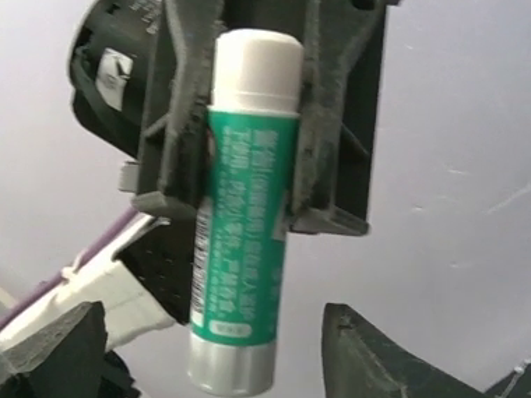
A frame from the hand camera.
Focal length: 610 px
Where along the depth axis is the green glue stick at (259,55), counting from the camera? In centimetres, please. approx. 11.7 cm
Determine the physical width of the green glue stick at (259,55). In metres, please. approx. 0.017 m
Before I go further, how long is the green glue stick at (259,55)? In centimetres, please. approx. 7.4 cm
